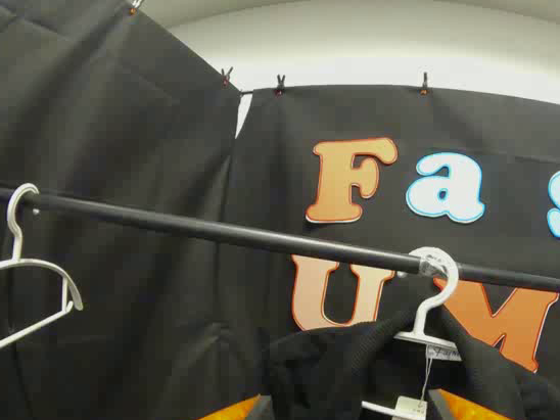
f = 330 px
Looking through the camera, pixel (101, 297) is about 672mm away.
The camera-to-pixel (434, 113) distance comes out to 914mm.
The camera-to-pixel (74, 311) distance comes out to 593mm.
